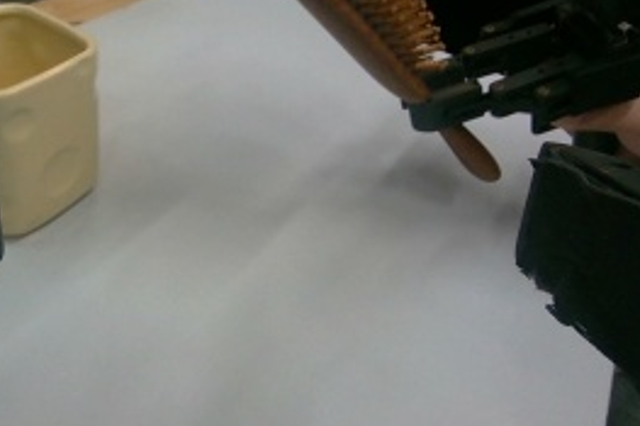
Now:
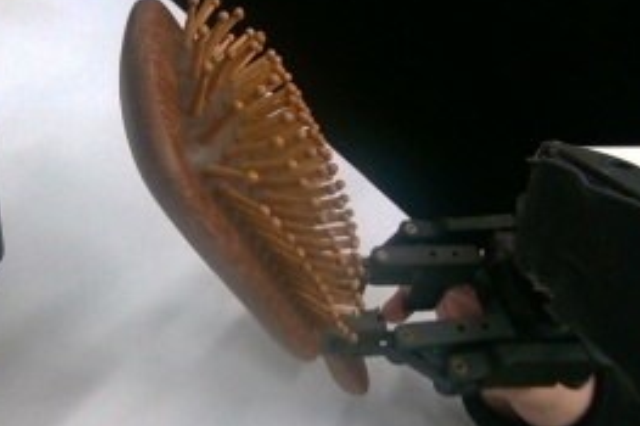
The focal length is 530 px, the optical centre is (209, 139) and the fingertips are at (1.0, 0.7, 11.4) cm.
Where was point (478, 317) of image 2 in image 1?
[553, 61]
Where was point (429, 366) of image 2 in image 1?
[523, 102]
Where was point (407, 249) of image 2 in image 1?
[489, 40]
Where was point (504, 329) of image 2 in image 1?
[577, 62]
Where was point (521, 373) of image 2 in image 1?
[596, 81]
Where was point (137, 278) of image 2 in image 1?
[300, 154]
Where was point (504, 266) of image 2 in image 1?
[568, 21]
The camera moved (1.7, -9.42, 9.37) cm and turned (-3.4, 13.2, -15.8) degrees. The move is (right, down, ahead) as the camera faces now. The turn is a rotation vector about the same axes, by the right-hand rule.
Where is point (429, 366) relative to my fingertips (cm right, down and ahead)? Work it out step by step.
Same point in image 1: (523, 102)
Lens distortion: small
Without the rotation = (523, 102) rotated by (3.4, -13.2, 15.8) degrees = (380, 139)
Parallax in y = 139 - 366 = -227 px
Pixels from centre = 139 - 139 = 0 px
Depth = (focal length * move down - pixels from centre * move ahead) / parallax = (530 * (-9.42) - 0 * 9.37) / (-227) = (-4992.6 - 0) / (-227) = -4992.6 / (-227) = 22.0 cm
Right of the camera = (x - centre x) * depth / focal length = (429 - 209) * 22.0 / 530 = 9.1 cm
Down from the camera = (y - centre y) * depth / focal length = (366 - 139) * 22.0 / 530 = 9.4 cm
Offset = (right, down, depth) - fingertips = (9.1, 9.4, 22.0) - (1.0, 0.7, 11.4) = (8.1, 8.7, 10.6) cm
Between the fingers? no
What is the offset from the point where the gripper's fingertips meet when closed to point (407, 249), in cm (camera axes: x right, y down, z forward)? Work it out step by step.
Same point in image 1: (489, 40)
Lens distortion: small
Without the rotation = (489, 40) rotated by (3.4, -13.2, 15.8) degrees = (369, 76)
Parallax in y = 76 - 249 = -173 px
Pixels from centre = 76 - 139 = -63 px
Depth = (focal length * move down - pixels from centre * move ahead) / parallax = (530 * (-9.42) - (-63) * 9.37) / (-173) = (-4992.6 - (-590.31)) / (-173) = -4402.29 / (-173) = 25.4 cm
Right of the camera = (x - centre x) * depth / focal length = (407 - 209) * 25.4 / 530 = 9.5 cm
Down from the camera = (y - centre y) * depth / focal length = (249 - 139) * 25.4 / 530 = 5.3 cm
Offset = (right, down, depth) - fingertips = (9.5, 5.3, 25.4) - (1.0, 0.7, 11.4) = (8.5, 4.6, 14.0) cm
Between the fingers? no
